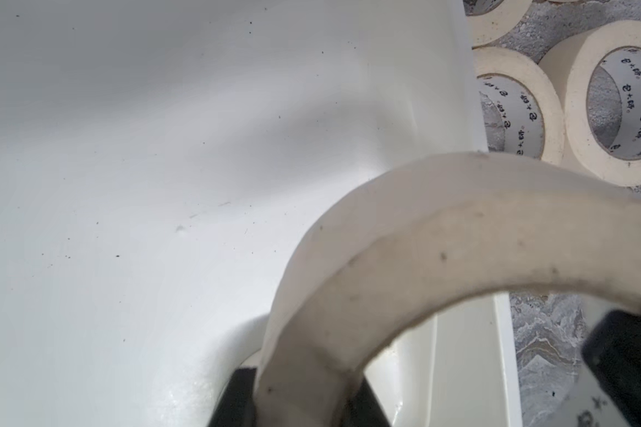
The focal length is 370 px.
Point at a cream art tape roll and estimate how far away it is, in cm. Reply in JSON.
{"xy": [626, 49], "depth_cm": 27.4}
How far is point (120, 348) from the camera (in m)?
0.24
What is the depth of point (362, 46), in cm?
26.5
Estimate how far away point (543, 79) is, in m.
0.26
